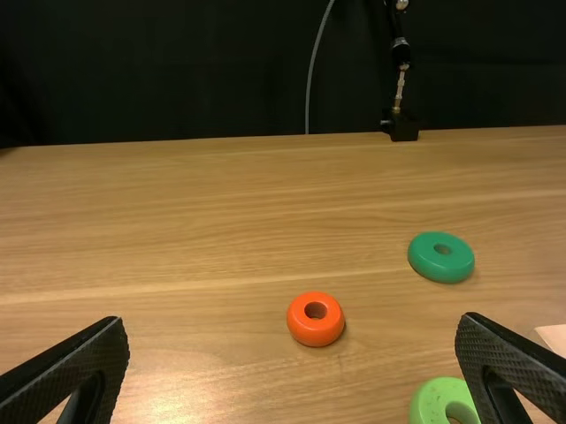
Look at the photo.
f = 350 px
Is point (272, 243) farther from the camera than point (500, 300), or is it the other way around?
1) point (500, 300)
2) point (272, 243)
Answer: 2
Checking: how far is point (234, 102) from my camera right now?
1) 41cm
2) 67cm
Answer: 2
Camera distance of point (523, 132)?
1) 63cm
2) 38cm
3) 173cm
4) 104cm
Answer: 1
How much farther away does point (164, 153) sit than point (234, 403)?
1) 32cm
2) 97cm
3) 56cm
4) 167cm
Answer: 1
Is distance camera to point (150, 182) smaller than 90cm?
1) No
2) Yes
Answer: 2
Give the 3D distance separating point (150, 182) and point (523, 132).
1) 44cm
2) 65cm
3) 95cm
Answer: 2
